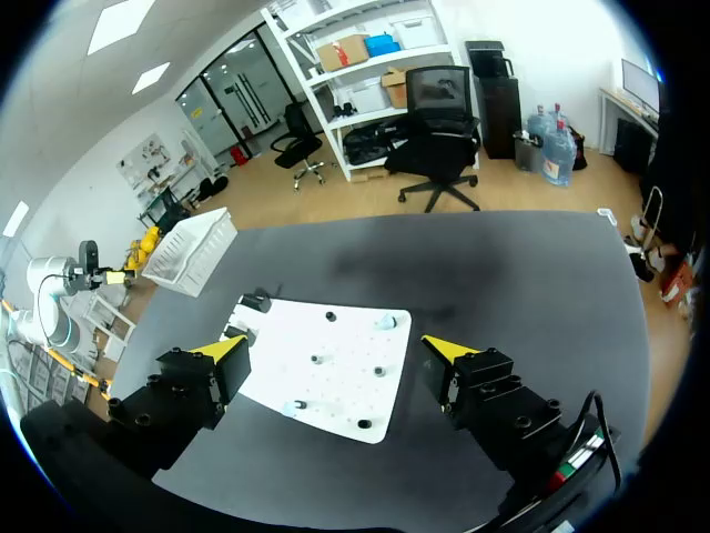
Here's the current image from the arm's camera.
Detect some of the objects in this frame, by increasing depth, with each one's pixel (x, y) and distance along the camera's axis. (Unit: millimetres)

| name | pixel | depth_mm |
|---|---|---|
| white board | [337, 370] | 251 |
| white plastic basket | [186, 251] | 700 |
| cardboard box | [394, 81] | 1189 |
| black cabinet | [499, 112] | 1220 |
| black office chair | [444, 140] | 1234 |
| white plastic bin | [368, 94] | 1394 |
| white metal shelf | [391, 111] | 1415 |
| black office chair | [305, 142] | 2167 |
| black office chair | [175, 212] | 2364 |

